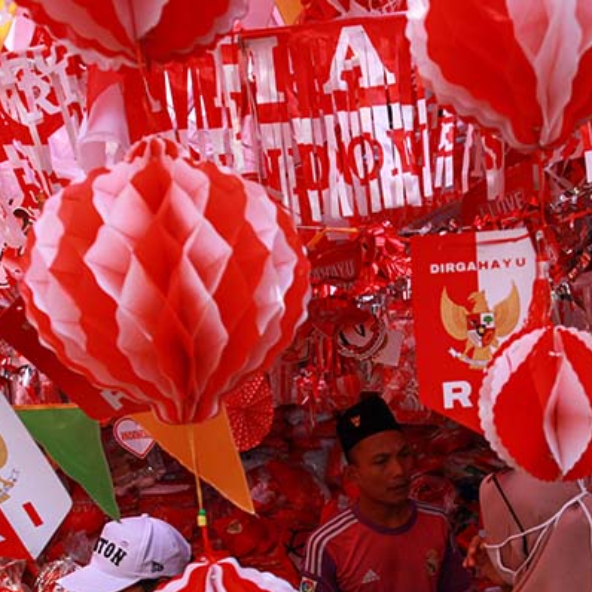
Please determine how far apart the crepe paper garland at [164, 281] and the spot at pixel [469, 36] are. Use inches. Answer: 15.7in
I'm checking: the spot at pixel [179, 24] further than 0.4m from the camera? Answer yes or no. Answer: yes
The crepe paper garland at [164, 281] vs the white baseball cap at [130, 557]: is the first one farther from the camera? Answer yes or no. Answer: no
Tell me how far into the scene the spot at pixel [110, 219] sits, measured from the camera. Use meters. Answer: 0.862m
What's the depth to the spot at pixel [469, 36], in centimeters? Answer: 95.4cm
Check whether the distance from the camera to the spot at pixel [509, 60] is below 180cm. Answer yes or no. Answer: yes
